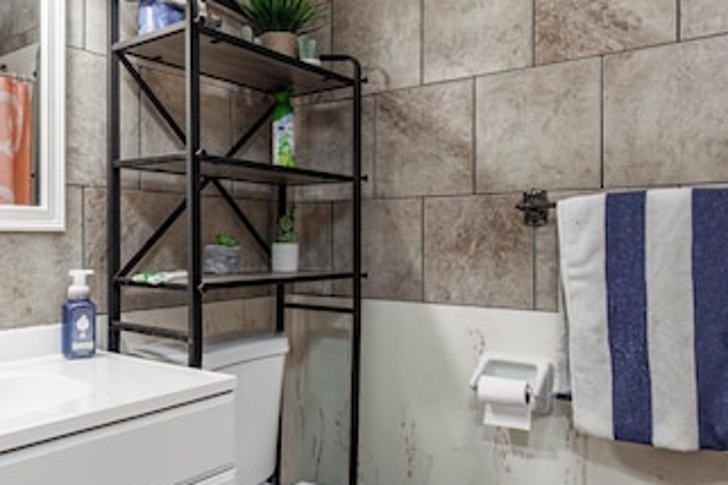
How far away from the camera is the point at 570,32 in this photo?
1.58m

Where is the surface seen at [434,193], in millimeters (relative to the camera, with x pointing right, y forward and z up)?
(190, 1781, 136)

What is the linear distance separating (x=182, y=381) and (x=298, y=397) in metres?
0.93

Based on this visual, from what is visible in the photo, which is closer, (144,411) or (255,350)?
(144,411)

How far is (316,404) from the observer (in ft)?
6.63

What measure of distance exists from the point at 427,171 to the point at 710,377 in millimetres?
843

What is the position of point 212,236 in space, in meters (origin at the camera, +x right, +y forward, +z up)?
(-0.44, 1.80, 0.02)

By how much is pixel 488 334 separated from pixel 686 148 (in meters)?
0.64

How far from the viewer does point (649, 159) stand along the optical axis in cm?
149

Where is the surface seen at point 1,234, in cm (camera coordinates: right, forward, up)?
(-79, 132, 2)

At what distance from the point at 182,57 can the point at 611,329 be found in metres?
1.23

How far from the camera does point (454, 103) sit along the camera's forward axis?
68.8 inches

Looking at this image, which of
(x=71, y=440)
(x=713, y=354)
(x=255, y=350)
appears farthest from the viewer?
(x=255, y=350)

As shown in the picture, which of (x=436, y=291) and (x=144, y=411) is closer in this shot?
(x=144, y=411)

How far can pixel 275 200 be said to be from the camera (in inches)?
79.4

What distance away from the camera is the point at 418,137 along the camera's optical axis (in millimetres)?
1810

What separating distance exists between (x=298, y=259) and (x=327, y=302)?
164 millimetres

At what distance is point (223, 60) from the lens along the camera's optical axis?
165 centimetres

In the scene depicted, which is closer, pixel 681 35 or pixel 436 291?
pixel 681 35

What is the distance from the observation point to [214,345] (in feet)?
5.07

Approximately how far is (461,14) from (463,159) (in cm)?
40

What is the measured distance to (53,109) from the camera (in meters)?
1.39

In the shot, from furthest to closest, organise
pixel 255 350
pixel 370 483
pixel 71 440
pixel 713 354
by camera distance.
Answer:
pixel 370 483 → pixel 255 350 → pixel 713 354 → pixel 71 440
